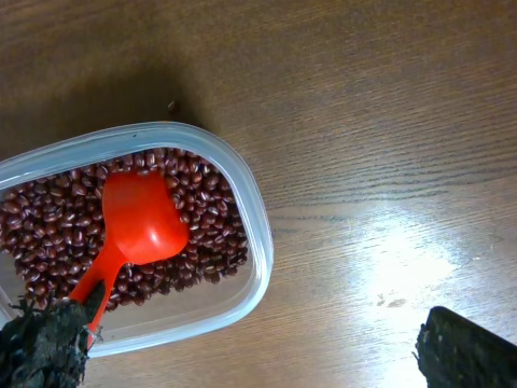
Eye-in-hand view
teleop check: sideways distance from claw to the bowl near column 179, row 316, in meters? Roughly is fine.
About 0.05 meters left, I think.
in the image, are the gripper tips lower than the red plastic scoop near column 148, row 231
Yes.
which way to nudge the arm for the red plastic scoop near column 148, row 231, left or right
It's left for the red plastic scoop near column 148, row 231.
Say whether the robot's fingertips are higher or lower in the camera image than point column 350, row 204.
In the camera image, the robot's fingertips appear lower than point column 350, row 204.
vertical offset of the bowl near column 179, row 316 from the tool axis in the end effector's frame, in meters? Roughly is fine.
Move the gripper 0.08 meters down.
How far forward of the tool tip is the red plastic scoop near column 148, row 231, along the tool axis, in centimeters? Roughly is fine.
Approx. 9 centimeters.
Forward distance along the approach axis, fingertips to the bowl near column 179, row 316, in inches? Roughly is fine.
That'd be 3 inches.
